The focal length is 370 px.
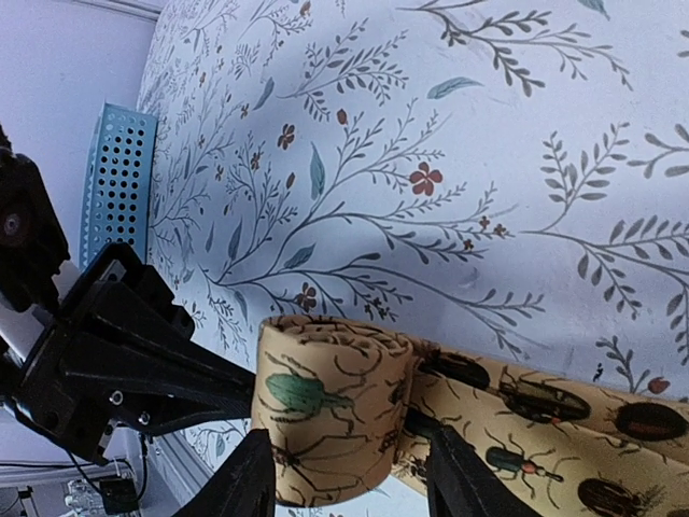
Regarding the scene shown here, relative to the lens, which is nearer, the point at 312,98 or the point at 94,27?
the point at 312,98

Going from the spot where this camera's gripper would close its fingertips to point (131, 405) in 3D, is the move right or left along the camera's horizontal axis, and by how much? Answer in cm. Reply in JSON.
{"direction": "left", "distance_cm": 9.5}

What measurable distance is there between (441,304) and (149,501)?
72.4 cm

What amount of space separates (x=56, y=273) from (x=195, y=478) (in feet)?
1.050

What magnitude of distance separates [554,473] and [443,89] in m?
0.145

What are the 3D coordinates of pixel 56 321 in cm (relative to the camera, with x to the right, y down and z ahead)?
(-12.7, 2.9, 12.5)

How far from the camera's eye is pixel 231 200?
257 mm

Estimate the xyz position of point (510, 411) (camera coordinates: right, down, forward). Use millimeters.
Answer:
(53, 50, 104)

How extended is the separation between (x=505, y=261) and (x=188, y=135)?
33.5 centimetres

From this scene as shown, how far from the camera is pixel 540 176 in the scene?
10.7 centimetres

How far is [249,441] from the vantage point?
8.3cm

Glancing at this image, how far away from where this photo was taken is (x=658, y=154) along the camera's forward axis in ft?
0.257

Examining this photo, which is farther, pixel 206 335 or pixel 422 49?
pixel 206 335

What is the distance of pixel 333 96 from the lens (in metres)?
0.182

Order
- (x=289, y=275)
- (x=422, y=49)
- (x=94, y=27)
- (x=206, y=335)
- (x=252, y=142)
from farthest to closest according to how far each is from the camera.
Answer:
(x=94, y=27) → (x=206, y=335) → (x=252, y=142) → (x=289, y=275) → (x=422, y=49)

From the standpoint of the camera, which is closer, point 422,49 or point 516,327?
point 516,327

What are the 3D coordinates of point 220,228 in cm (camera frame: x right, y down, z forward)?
(-9.7, -2.1, 27.0)

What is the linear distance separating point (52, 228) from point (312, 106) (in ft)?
0.477

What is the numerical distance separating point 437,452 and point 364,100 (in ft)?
0.490

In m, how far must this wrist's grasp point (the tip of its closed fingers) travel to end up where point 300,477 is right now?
0.021

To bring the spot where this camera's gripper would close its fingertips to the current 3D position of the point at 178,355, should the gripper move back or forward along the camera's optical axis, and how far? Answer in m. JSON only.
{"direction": "forward", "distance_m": 0.030}

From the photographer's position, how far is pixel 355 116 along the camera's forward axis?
0.169 meters

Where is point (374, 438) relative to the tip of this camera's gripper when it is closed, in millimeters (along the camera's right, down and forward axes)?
(7, 3, 9)

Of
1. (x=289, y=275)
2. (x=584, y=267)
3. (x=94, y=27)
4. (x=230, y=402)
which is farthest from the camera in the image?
(x=94, y=27)

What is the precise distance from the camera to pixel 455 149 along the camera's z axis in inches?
5.12

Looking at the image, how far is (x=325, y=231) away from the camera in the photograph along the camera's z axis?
7.14 inches

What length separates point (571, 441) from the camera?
8.8cm
